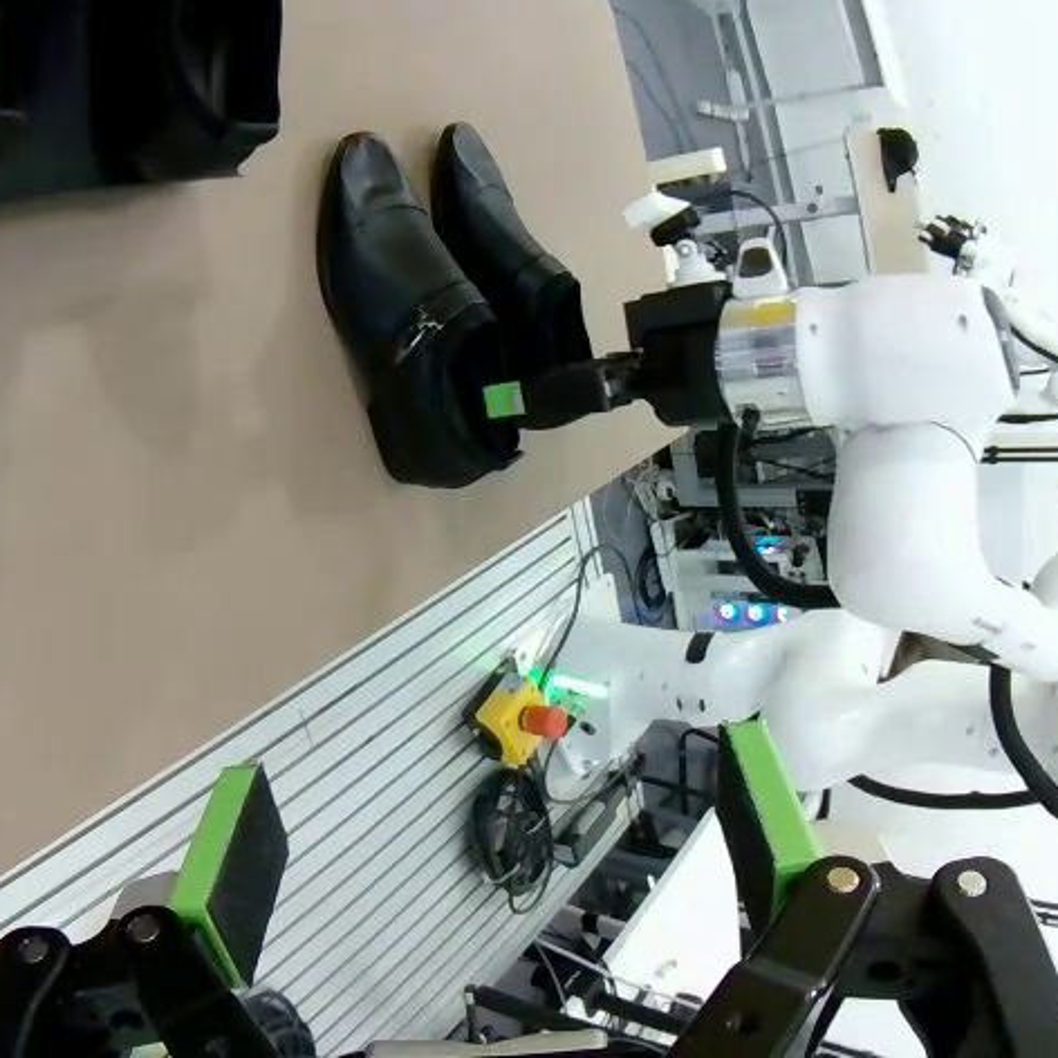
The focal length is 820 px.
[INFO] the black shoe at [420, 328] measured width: 4.0 inches.
